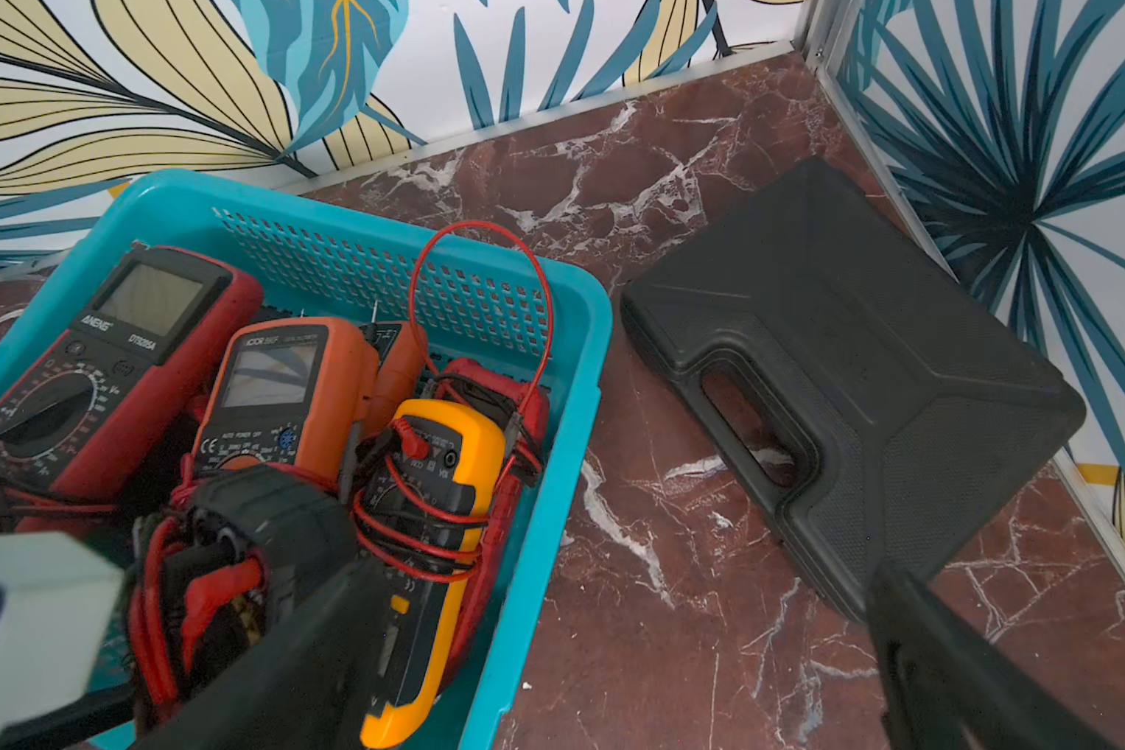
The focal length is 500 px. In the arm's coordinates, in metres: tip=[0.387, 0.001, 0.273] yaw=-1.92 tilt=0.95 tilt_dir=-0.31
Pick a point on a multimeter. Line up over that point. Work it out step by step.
Multimeter: at (68, 433)
Spot straight below the gripper: (642, 584)
Offset right in the image ≈ -0.299 m
Offset up in the image ≈ 0.062 m
Image right, in the arm's axes = (cos(yaw), sin(yaw)) = (cos(-1.92), sin(-1.92)) = (-0.342, -0.940)
Image up, in the arm's axes = (-sin(yaw), cos(yaw)) = (0.940, -0.342)
Move = offset right × image right + offset up × image up = -0.299 × (-0.342, -0.940) + 0.062 × (0.940, -0.342) = (0.161, 0.260) m
Goal = tip + move = (0.387, 0.001) + (0.161, 0.260) = (0.548, 0.261) m
Length of the move = √(0.161² + 0.260²) = 0.306 m
Lined up to begin with (within 0.02 m)? 0.306 ≥ 0.02, so no
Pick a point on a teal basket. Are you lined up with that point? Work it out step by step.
Teal basket: at (328, 258)
Spot straight below the gripper: (642, 584)
Offset right in the image ≈ -0.220 m
Offset up in the image ≈ 0.190 m
Image right, in the arm's axes = (cos(yaw), sin(yaw)) = (cos(-1.92), sin(-1.92)) = (-0.342, -0.940)
Image up, in the arm's axes = (-sin(yaw), cos(yaw)) = (0.940, -0.342)
Move = offset right × image right + offset up × image up = -0.220 × (-0.342, -0.940) + 0.190 × (0.940, -0.342) = (0.254, 0.142) m
Goal = tip + move = (0.387, 0.001) + (0.254, 0.142) = (0.641, 0.143) m
Length of the move = √(0.254² + 0.142²) = 0.291 m
Lined up (within 0.02 m)? 0.291 ≥ 0.02, so no
